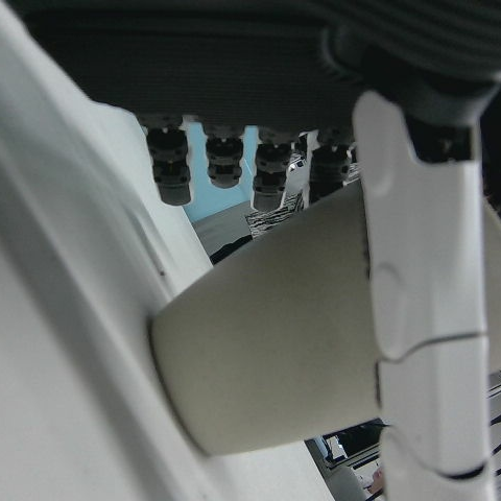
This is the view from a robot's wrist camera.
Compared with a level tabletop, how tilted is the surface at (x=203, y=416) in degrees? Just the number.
66

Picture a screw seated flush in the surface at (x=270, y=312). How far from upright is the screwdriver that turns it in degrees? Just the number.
79

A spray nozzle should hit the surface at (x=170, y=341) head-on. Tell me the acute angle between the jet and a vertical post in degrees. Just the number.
65

